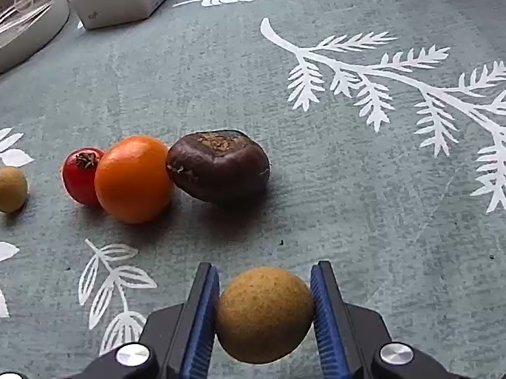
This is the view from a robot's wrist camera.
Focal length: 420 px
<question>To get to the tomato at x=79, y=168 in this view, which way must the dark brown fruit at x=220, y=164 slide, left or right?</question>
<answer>left</answer>
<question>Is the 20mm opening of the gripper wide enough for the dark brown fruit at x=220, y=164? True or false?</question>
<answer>false</answer>
